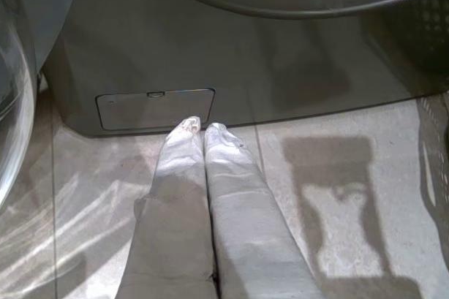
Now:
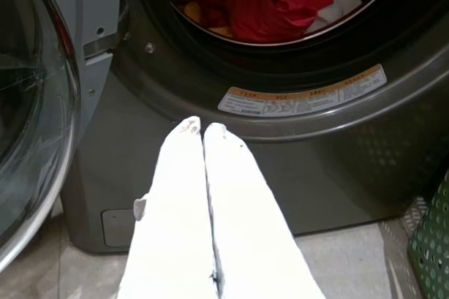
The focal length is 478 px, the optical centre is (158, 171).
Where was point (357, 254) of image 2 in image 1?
[388, 136]
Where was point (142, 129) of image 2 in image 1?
[141, 5]
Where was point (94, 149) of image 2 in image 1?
[81, 28]
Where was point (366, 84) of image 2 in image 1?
out of view
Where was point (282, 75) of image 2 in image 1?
out of view
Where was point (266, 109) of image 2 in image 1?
out of view
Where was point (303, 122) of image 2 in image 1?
out of view
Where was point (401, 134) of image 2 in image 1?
out of view
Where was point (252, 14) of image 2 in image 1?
out of view
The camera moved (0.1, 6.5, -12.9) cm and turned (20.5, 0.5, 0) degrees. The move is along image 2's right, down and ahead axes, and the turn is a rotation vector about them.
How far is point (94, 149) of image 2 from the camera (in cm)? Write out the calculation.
In image 1: (81, 28)
Lens distortion: small
With the camera's turn undone = (81, 28) rotated by (-20.5, -0.5, 0) degrees = (80, 203)
Shift in y = 203 - 149 = 54 px
Pixels from centre = 203 - 171 = 32 px
Depth = (focal length · move down - pixels from centre · move ahead) / shift = (478 · 6.5 - 32 · (-12.9)) / 54 = (3107 - (-412.8)) / 54 = 3519.8 / 54 = 65.2 cm
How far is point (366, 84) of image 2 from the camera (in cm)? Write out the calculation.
In image 1: out of view, so can't triangulate
Estimated depth ≈ 67.0 cm
